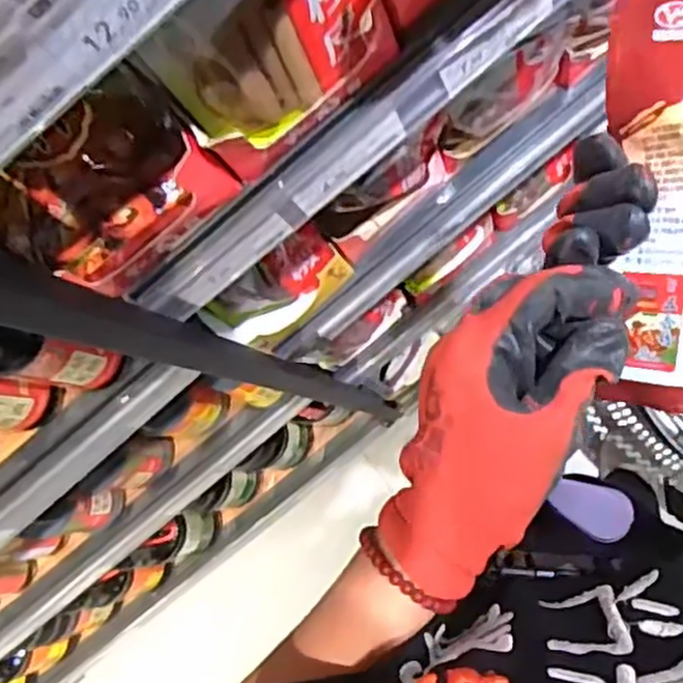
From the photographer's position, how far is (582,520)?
0.40 meters

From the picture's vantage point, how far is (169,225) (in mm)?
502

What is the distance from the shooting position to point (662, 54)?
1.043ft

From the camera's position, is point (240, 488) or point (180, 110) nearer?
point (180, 110)

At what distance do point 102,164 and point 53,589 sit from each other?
0.66 metres

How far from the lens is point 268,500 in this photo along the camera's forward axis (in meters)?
1.22

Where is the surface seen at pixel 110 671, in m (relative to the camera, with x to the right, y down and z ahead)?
(-0.410, 0.590, 1.285)

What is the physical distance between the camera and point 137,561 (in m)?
1.05

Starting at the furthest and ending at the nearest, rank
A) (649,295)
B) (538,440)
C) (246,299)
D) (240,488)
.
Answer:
(240,488), (246,299), (649,295), (538,440)

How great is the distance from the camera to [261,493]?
121.0 cm

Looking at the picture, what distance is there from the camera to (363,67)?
1.580 feet

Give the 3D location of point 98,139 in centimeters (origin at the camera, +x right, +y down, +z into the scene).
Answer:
(-14.2, -11.7, 48.1)

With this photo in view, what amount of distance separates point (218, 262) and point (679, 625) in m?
0.39

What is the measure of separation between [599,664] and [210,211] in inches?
15.05

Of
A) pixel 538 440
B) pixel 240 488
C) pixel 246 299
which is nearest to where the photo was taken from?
pixel 538 440

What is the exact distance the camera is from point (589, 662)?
240mm

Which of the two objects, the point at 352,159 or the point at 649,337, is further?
the point at 352,159

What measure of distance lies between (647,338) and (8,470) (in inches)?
20.64

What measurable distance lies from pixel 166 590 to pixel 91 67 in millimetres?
1050

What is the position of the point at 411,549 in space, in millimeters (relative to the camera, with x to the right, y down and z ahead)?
(28, 84, 282)

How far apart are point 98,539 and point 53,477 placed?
32.5 cm

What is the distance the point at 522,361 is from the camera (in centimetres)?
28.3

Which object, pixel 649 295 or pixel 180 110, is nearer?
pixel 649 295
